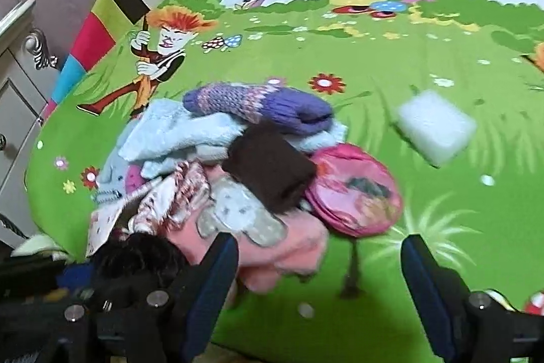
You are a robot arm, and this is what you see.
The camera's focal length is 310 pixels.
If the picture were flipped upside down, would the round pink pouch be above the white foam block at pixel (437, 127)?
Yes
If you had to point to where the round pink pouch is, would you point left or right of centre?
Right
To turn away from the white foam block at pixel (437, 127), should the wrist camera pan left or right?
Left
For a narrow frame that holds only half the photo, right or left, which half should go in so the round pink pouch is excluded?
Left
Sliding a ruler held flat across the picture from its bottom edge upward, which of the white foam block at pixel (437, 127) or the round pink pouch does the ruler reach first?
The round pink pouch
